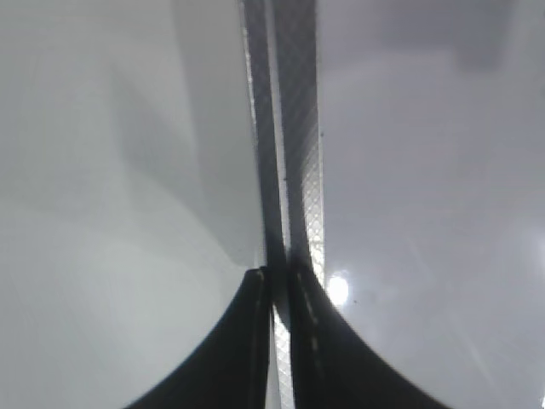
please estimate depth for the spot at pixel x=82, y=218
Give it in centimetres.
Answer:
12.6cm.
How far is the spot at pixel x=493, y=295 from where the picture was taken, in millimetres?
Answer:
152mm.
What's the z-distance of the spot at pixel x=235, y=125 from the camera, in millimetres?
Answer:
117mm.
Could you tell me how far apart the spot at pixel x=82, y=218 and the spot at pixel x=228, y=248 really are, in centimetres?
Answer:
4.5cm.
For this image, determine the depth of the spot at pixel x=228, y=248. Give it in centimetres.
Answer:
13.6cm.
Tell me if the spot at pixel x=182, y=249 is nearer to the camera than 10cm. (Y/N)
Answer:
N.
